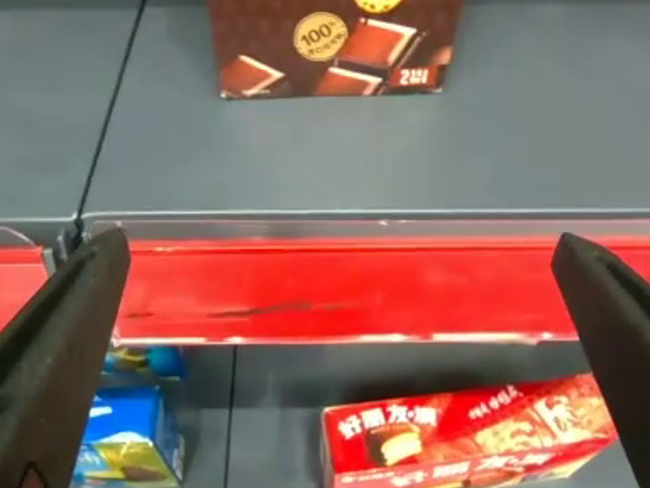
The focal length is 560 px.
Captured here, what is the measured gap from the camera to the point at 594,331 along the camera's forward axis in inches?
4.26

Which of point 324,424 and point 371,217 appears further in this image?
point 324,424

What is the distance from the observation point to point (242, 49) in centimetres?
20.3

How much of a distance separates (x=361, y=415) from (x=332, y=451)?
0.118ft

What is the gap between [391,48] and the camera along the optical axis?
20.7 centimetres

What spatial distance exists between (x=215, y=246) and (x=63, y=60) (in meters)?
0.126

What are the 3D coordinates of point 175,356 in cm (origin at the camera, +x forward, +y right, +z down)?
(54.1, -14.9, 11.2)

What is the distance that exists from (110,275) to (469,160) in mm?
138

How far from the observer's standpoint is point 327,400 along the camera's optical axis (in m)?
0.555

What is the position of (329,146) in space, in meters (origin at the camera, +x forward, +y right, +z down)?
(0.206, 0.001, -0.036)

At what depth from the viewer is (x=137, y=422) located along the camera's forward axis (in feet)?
1.355

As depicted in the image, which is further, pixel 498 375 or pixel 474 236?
pixel 498 375

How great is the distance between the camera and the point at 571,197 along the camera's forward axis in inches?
7.60

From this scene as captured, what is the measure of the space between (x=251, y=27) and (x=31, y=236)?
10.5 centimetres

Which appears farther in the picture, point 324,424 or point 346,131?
point 324,424

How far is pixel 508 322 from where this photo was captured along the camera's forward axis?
0.194 meters

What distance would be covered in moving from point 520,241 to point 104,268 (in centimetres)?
13.3

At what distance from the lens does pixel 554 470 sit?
1.569 ft

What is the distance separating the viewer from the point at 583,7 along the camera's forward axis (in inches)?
10.37

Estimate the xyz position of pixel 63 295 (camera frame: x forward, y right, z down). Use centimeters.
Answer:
(9.7, -4.7, 0.9)

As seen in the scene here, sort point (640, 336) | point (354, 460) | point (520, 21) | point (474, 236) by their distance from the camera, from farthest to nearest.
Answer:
point (354, 460), point (520, 21), point (474, 236), point (640, 336)

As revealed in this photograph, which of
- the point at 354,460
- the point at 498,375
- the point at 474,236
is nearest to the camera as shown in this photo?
the point at 474,236

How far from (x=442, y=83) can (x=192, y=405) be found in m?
0.441
